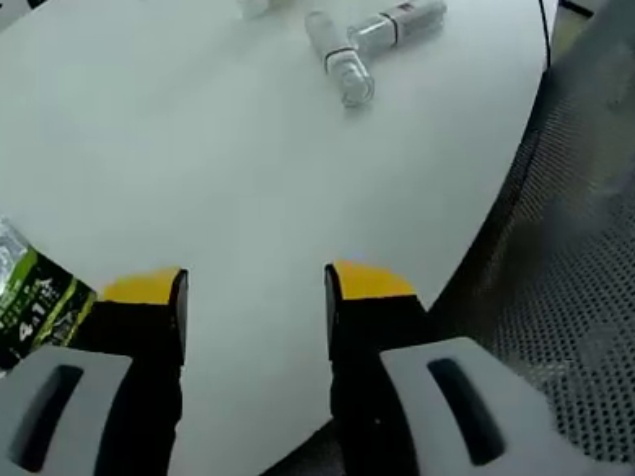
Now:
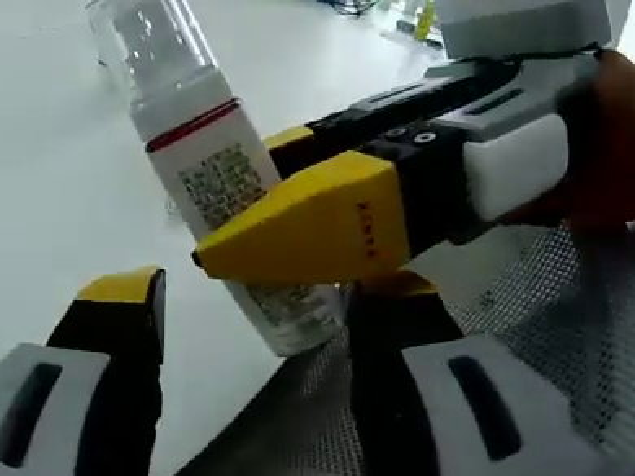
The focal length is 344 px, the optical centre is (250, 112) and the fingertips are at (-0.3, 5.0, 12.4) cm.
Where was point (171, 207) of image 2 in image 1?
[349, 101]
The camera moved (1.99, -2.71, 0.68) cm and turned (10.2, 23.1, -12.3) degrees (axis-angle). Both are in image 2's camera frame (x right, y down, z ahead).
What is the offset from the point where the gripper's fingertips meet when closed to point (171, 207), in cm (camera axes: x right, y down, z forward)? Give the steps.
Match in image 1: (349, 101)
Lens distortion: too large to triangulate
Depth: about 26.3 cm
Right of the camera: about -6.3 cm
Down from the camera: about 7.6 cm
From the fingertips = (right, down, depth) - fingertips = (-6.3, 7.6, 26.3) - (-0.3, 5.0, 12.4) = (-6.0, 2.6, 13.9) cm
Between the fingers? no
